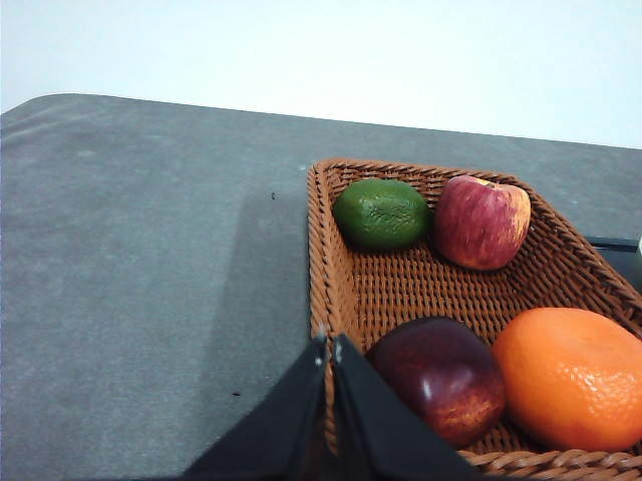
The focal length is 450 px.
Query: The green avocado @ column 381, row 212 and the point at column 283, row 48: distance?
Result: 0.43 meters
Query: Which of these is closer to the viewer: the red apple @ column 482, row 221 or the orange @ column 569, row 377?
Result: the orange
Query: In terms of depth, which comes first from the camera: the green avocado @ column 381, row 212 or the point at column 283, row 48?
Result: the green avocado @ column 381, row 212
Query: If I'm looking through this camera, how far away is the dark red plum-like fruit @ column 443, row 377?
Result: 0.20 meters
Query: What distance is there between the orange @ column 569, row 377 and the red apple @ column 482, row 221?
Result: 0.15 meters
Query: Order the point at column 301, row 109 and the point at column 155, row 211 by distance to the camera: which is closest?
Result: the point at column 155, row 211
Query: If you measured from the camera, would the point at column 476, row 302 or the point at column 111, row 36 be closer?
Result: the point at column 476, row 302
